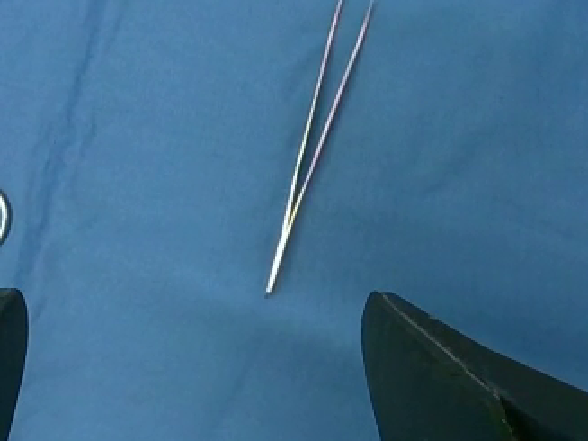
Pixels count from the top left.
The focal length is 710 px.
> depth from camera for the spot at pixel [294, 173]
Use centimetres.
27.5
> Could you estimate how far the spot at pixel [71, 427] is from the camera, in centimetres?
28.1
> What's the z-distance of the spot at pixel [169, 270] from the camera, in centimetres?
27.7
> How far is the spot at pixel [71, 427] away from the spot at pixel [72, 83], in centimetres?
14.0
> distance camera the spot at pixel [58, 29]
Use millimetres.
277
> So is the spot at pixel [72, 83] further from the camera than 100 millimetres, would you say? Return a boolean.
true
